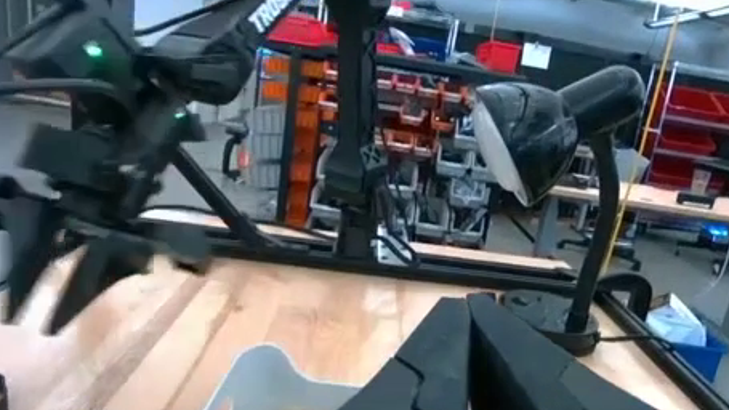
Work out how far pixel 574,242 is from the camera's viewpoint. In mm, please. about 3305 millimeters
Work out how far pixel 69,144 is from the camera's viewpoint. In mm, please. about 366 millimeters
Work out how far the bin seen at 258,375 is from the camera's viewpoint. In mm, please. about 350 millimeters
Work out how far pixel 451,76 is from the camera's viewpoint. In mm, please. about 2218 millimeters
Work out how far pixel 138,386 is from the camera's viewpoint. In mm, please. about 427 millimeters
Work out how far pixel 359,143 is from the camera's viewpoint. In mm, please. about 672 millimeters
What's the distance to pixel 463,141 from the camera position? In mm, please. about 2205 millimeters
